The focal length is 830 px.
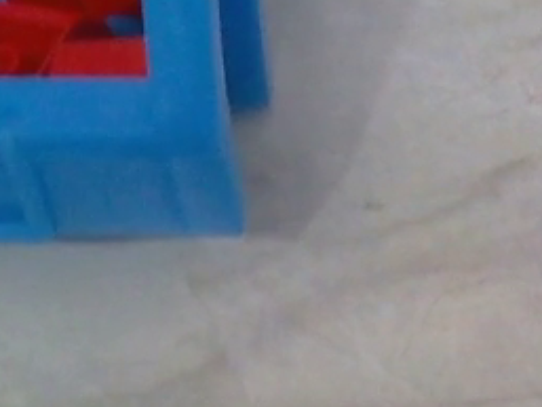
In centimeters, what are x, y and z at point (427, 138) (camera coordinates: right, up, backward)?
(4.3, 1.8, -22.5)

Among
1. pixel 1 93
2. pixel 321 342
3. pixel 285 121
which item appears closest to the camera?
pixel 1 93

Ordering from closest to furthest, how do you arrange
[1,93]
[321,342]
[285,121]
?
[1,93] → [321,342] → [285,121]

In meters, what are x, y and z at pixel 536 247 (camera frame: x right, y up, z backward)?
(0.066, -0.011, -0.198)

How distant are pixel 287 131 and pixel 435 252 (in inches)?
2.21

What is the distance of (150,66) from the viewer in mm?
148

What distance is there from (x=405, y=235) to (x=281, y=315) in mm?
38

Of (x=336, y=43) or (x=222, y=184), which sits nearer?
(x=222, y=184)

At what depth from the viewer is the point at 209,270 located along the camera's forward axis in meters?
0.20

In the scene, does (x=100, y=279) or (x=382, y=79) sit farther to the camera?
(x=382, y=79)

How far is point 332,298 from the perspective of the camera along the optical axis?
195 mm

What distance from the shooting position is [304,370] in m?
0.18

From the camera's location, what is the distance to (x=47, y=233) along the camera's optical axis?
0.18 m

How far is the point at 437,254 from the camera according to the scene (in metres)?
0.20

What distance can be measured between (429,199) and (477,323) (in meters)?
0.04

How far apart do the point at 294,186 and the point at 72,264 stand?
58 millimetres

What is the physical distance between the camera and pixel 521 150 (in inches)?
8.61

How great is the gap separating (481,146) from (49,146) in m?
0.12

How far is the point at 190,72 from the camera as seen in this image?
0.15 meters

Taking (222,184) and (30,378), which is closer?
(222,184)

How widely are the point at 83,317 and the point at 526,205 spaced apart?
11.2cm

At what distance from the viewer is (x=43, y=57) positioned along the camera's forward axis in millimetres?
219

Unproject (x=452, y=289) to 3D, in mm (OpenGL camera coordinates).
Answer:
(43, -21, -193)
